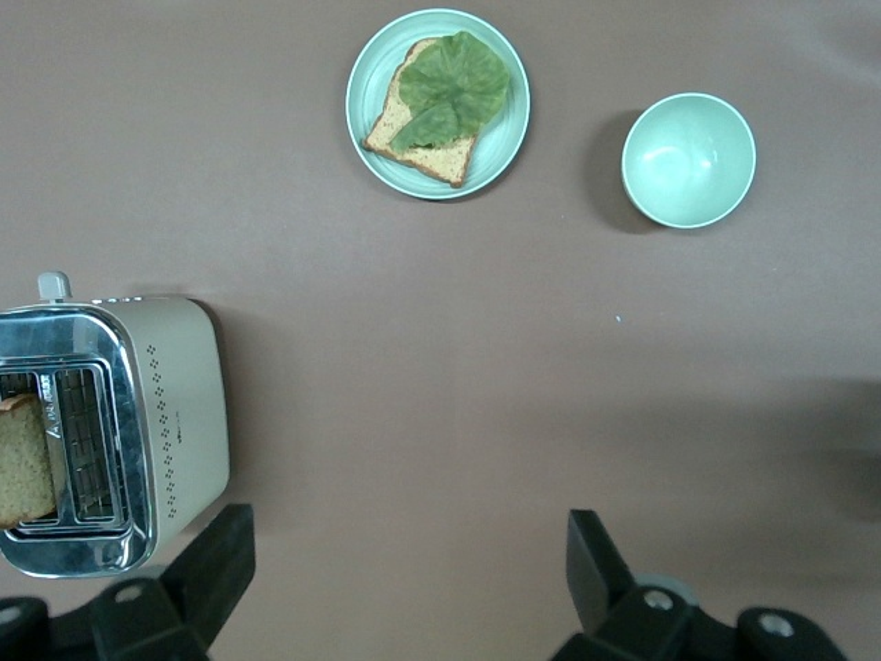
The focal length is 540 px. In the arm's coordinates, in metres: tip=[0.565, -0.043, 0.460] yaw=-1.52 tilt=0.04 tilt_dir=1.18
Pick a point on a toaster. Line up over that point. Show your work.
Toaster: pixel (120, 371)
Going straight down, the gripper lands at: (452, 361)
Error right in the picture ≈ -0.286 m
Error up in the picture ≈ 0.017 m
Picture right, in the arm's axes = (cos(yaw), sin(yaw)) = (cos(-1.52), sin(-1.52)) = (0.051, -0.999)
Picture up, in the arm's axes = (-sin(yaw), cos(yaw)) = (0.999, 0.051)
Move = error right · picture right + error up · picture up = -0.286 · (0.051, -0.999) + 0.017 · (0.999, 0.051) = (0.002, 0.287) m
Target = tip + move = (0.565, -0.043) + (0.002, 0.287) = (0.567, 0.244) m
Distance to move = √(0.002² + 0.287²) = 0.287 m
Lined up to begin with (within 0.02 m)? 0.287 ≥ 0.02, so no
